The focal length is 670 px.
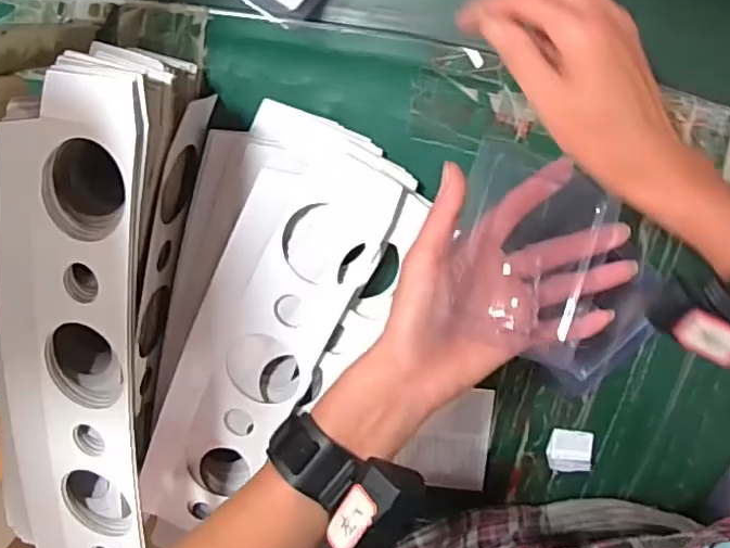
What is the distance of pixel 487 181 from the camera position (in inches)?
18.21

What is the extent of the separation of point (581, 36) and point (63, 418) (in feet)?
1.29

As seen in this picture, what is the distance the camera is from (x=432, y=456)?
546mm

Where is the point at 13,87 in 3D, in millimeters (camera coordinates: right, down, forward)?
(-229, -112, 371)

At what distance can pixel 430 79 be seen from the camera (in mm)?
448

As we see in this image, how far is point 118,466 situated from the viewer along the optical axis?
422 millimetres

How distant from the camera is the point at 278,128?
47.0 centimetres

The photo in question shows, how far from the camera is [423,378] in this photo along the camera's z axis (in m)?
0.36

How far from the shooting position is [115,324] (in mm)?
386

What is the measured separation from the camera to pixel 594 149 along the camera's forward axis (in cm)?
30.0

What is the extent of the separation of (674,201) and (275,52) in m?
0.30

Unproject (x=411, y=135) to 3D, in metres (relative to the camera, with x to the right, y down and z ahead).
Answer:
(0.032, -0.097, 0.463)

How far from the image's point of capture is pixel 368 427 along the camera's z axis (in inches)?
14.11

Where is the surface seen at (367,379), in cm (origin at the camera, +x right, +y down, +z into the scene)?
(0.1, 5.7, 36.0)
